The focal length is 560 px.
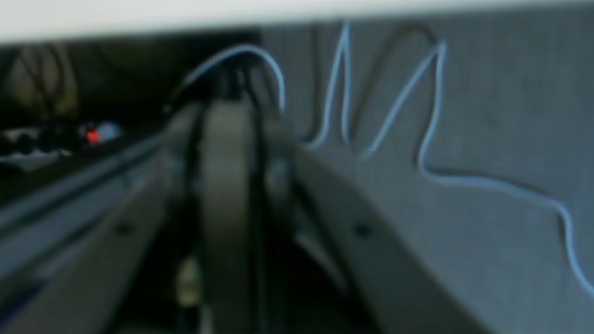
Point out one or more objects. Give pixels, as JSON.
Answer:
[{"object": "white cable", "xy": [509, 188]}]

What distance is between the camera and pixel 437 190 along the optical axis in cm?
91.6

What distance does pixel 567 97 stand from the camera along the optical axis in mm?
860

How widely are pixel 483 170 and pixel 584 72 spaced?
0.194 m

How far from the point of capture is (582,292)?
92.7 cm

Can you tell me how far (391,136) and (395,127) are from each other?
0.051 feet

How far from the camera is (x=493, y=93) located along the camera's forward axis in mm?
872

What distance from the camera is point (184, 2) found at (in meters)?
0.135

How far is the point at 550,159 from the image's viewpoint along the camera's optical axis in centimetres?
88.3

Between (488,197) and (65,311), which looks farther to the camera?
(488,197)

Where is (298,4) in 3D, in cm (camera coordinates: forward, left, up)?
(13.3, 0.0, 3.8)

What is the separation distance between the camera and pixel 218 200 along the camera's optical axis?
0.303 feet

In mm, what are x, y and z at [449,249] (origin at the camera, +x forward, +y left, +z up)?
(937, -247, -137)

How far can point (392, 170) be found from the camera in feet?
3.008

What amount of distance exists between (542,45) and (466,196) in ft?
0.807

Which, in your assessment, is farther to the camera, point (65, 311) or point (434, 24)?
point (434, 24)

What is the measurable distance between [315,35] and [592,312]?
62.7 cm
